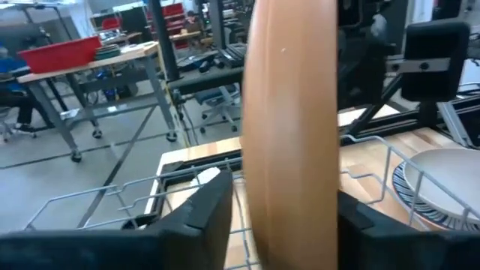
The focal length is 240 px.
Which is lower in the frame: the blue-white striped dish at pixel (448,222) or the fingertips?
The blue-white striped dish at pixel (448,222).
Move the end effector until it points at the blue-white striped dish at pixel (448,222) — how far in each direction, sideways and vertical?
Right by 30.7 cm; down by 19.4 cm.
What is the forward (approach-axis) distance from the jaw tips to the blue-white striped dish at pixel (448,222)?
20.7 cm.
